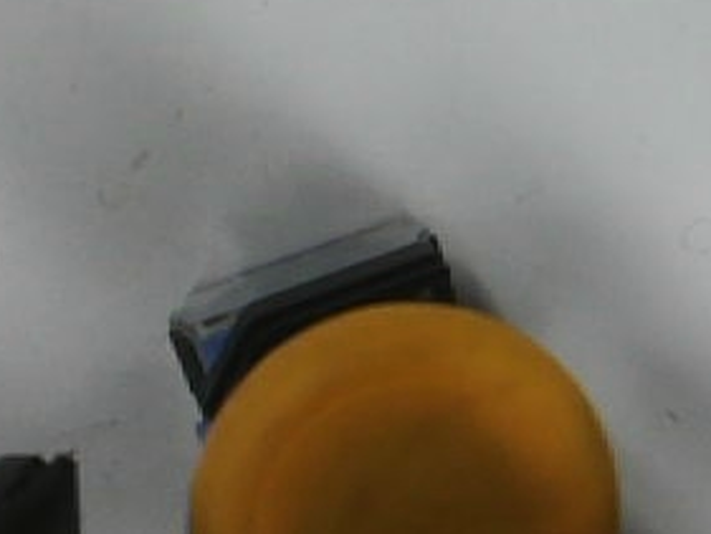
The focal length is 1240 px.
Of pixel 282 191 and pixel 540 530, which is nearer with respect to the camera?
pixel 540 530

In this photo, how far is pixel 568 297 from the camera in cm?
18.6

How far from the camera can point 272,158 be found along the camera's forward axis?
7.00 inches

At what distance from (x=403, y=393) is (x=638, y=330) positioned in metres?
0.090

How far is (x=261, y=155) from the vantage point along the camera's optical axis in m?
0.178

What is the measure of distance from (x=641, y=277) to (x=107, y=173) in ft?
0.263

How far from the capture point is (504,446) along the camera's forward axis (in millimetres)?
108

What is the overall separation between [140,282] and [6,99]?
0.031 metres

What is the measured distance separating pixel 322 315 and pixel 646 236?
0.063 m

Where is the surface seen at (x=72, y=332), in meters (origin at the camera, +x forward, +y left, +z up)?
(0.178, 0.040, -0.009)

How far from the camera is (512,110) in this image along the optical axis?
18.1cm

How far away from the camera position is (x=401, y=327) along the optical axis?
0.108 m

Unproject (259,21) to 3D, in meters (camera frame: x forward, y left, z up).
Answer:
(0.175, 0.013, 0.035)

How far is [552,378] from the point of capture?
11.0cm

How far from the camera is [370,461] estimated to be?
0.107 m

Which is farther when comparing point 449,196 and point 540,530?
point 449,196

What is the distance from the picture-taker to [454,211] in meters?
0.182

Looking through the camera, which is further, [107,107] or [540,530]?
[107,107]

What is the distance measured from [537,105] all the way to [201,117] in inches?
1.92

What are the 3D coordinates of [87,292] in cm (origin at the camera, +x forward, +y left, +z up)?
(17.8, 3.8, -0.4)
